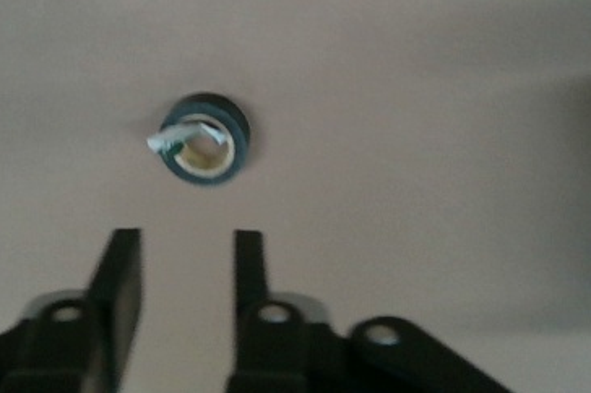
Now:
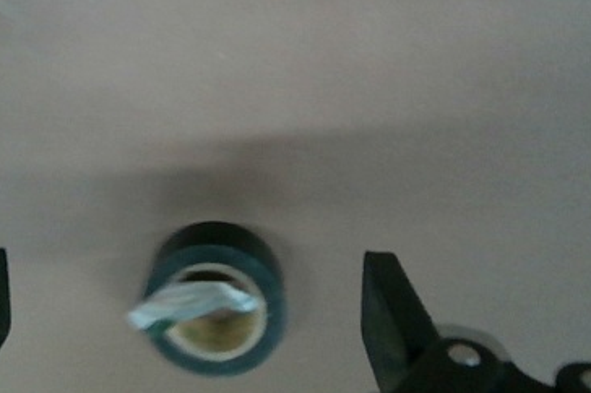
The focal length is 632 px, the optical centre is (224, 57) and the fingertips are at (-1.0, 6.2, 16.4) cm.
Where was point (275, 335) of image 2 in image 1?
[240, 160]
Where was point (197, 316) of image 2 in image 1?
[192, 146]
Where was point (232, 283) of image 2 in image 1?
[213, 127]
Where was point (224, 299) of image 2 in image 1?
[208, 136]
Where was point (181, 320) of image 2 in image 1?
[181, 149]
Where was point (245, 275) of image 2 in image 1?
[221, 123]
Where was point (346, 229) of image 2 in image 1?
[285, 94]
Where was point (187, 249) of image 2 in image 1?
[186, 106]
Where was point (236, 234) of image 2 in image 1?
[216, 99]
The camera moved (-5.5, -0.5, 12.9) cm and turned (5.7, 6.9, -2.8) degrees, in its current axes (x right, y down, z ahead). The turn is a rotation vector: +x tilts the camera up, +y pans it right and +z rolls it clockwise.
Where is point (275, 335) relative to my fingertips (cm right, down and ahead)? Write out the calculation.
In image 1: (240, 160)
Lens distortion: small
Corrected for the turn = (240, 160) rotated by (-5.7, -6.9, 2.8) degrees = (156, 225)
Disparity in x = 156 - 275 = -119 px
Pixels from centre = 156 - 224 = -68 px
Depth = (focal length * move right - pixels from centre * move ahead) / disparity = (632 * (-5.5) - (-68) * 12.9) / (-119) = (-3476 - (-877.2)) / (-119) = -2598.8 / (-119) = 21.8 cm
Right of the camera = (x - centre x) * depth / focal length = (275 - 224) * 21.8 / 632 = 1.8 cm
Down from the camera = (y - centre y) * depth / focal length = (335 - 57) * 21.8 / 632 = 9.6 cm
From the fingertips = (right, down, depth) - fingertips = (1.8, 9.6, 21.8) - (-1.0, 6.2, 16.4) = (2.8, 3.4, 5.4) cm
Is that point where the fingertips would close? no
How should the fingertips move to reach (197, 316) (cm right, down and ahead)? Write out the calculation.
In image 1: (192, 146)
Lens distortion: small
Corrected for the turn = (192, 146) rotated by (-5.7, -6.9, 2.8) degrees = (107, 209)
Disparity in y = 209 - 316 = -107 px
Pixels from centre = 209 - 57 = 152 px
Depth = (focal length * move down - pixels from centre * move ahead) / disparity = (632 * (-0.5) - 152 * 12.9) / (-107) = (-316 - 1960.8) / (-107) = -2276.8 / (-107) = 21.3 cm
Right of the camera = (x - centre x) * depth / focal length = (197 - 224) * 21.3 / 632 = -0.9 cm
Down from the camera = (y - centre y) * depth / focal length = (316 - 57) * 21.3 / 632 = 8.7 cm
From the fingertips = (right, down, depth) - fingertips = (-0.9, 8.7, 21.3) - (-1.0, 6.2, 16.4) = (0.1, 2.5, 4.9) cm
Is that point where the fingertips would close? no
